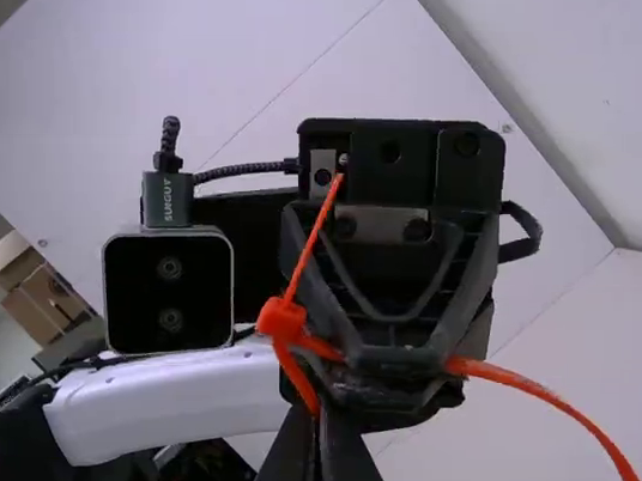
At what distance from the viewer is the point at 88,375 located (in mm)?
304

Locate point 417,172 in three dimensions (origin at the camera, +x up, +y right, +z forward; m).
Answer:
(0.021, 0.031, 0.150)

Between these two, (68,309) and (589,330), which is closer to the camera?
(589,330)

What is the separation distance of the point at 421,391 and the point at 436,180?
7.9 cm

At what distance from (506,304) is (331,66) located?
52.2cm

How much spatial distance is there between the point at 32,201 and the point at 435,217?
84.1cm

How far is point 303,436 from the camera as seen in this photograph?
75 mm

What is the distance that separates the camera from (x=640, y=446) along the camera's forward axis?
51.2cm

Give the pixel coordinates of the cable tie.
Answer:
[283, 322]

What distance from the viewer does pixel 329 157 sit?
16.0 centimetres

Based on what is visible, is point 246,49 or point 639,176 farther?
point 246,49

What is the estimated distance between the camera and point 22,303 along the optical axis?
258.0 cm

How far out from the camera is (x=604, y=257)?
2.788 ft

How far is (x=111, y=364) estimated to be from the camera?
31.1cm

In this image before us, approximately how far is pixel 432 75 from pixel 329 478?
32.59 inches

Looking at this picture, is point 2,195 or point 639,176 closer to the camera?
point 639,176

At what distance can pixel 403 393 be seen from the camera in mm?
81

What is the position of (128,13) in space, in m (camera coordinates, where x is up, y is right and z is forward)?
(0.370, -0.313, 0.769)
